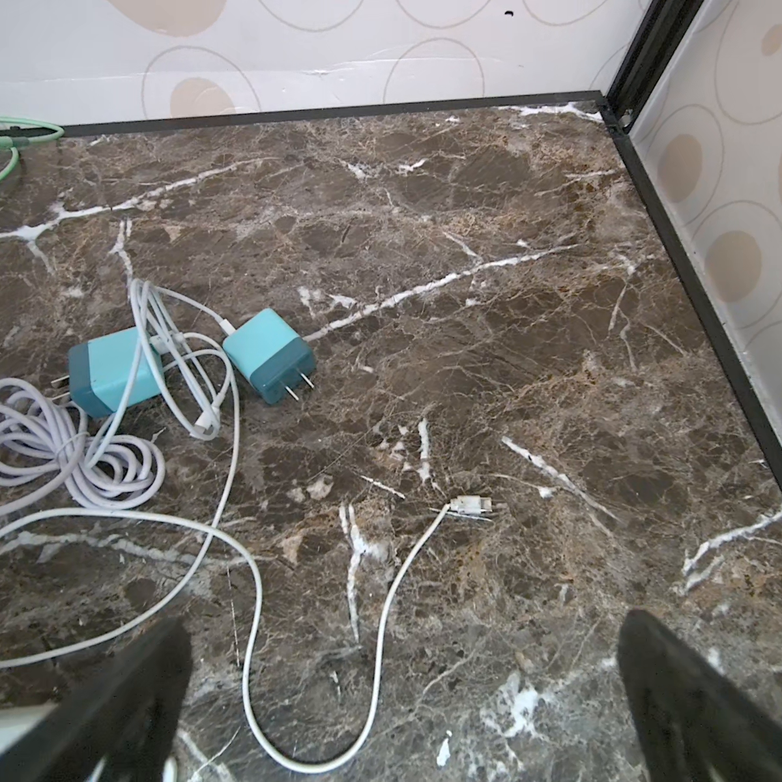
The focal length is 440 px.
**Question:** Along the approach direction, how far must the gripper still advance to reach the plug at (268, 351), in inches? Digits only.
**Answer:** 7.7

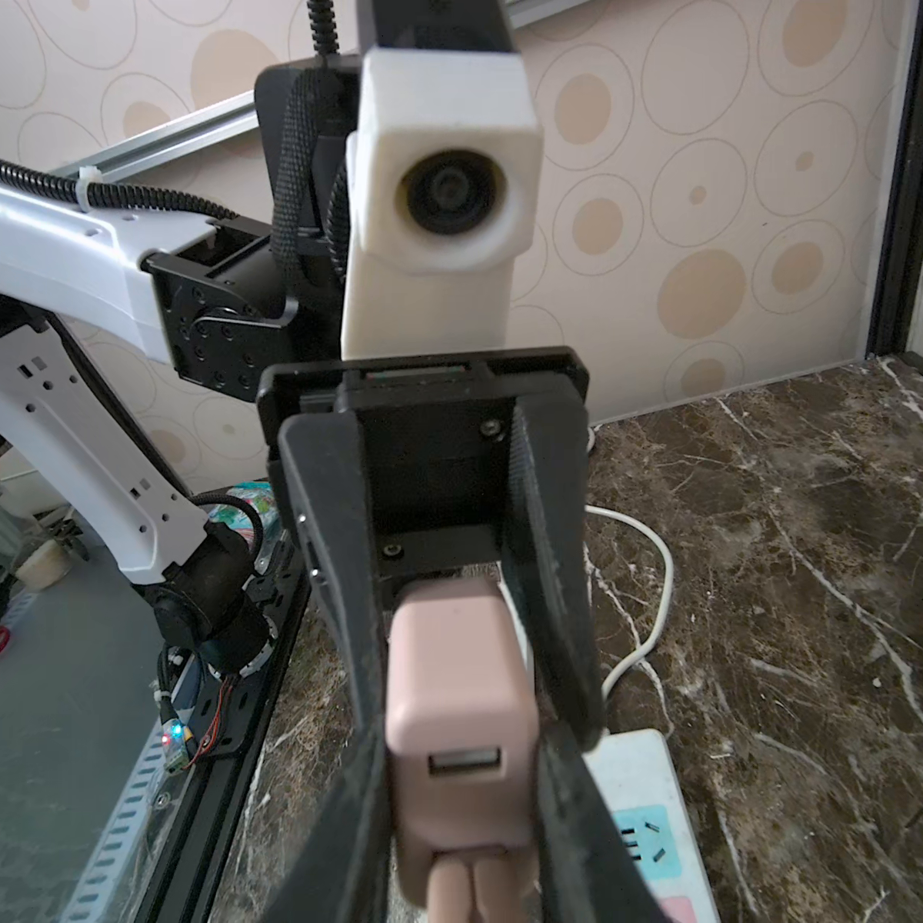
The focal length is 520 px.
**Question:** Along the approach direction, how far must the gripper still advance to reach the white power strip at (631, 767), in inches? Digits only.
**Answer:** 5.9

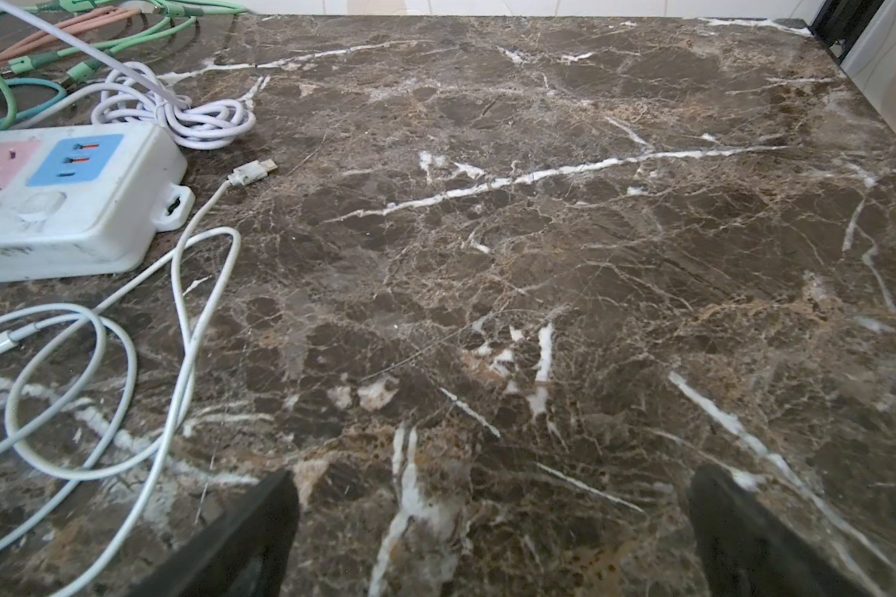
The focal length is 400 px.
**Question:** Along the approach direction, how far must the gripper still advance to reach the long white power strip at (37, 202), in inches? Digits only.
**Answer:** 4.4

